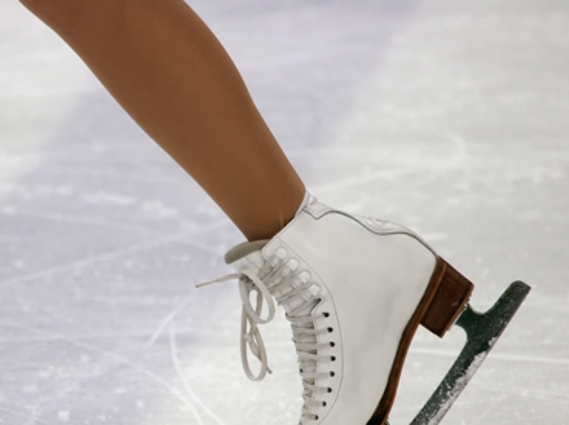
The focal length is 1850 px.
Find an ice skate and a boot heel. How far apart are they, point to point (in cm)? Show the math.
Ice skate: pixel (356, 336), depth ≈ 167.8 cm
Boot heel: pixel (446, 299), depth ≈ 169.5 cm
Difference across the image ≈ 9.0 cm
Depth difference = 169.5 - 167.8 = 1.7 cm
Total distance = sqrt(difference across the image^2 + depth difference^2) = sqrt(9.0^2 + 1.7^2) = 9.2 cm
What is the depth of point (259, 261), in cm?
168.1
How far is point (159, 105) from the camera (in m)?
1.66
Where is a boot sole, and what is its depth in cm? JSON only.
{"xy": [438, 325], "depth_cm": 170.4}
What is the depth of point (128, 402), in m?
1.99
